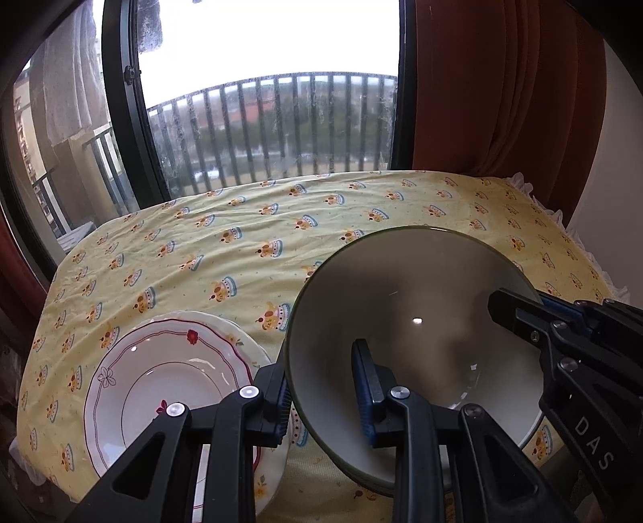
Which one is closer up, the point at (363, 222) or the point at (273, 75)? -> The point at (363, 222)
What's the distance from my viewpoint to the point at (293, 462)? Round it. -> Around 15 cm
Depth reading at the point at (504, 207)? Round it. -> Around 43 cm
